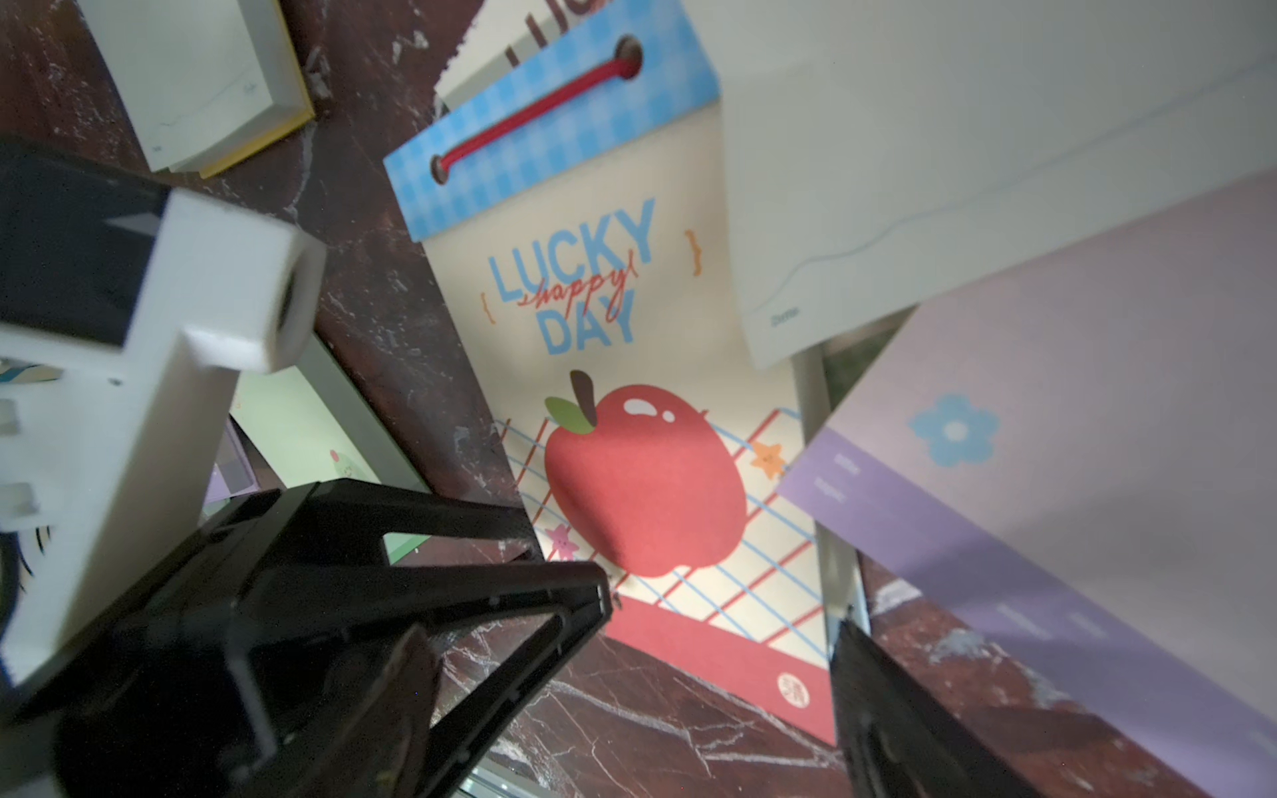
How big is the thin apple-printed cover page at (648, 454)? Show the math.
Real span: about 14.0 cm
Edges: (569, 170), (712, 683)
Apparent span = sqrt((712 - 569)^2 + (683 - 170)^2) = 533 px
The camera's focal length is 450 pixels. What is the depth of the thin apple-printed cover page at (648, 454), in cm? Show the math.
Depth = focal length * real span / apparent span = 450 * 14.0 / 533 = 11.8 cm
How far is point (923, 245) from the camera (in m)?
0.070
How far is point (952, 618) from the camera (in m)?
0.108
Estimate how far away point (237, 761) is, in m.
0.088
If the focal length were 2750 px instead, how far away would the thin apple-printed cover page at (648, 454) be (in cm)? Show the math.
Depth = focal length * real span / apparent span = 2750 * 14.0 / 533 = 72.2 cm
